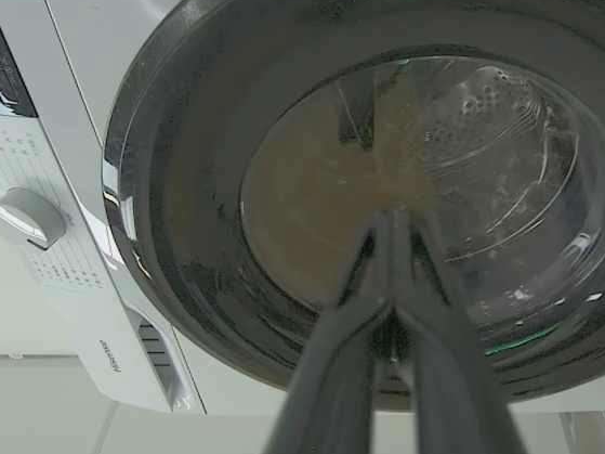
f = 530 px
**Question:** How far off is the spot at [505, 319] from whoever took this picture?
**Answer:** 495 millimetres

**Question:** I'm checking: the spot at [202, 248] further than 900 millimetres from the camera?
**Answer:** Nope

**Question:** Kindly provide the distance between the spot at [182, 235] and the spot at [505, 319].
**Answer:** 302 millimetres

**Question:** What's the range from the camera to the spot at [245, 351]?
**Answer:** 510 millimetres

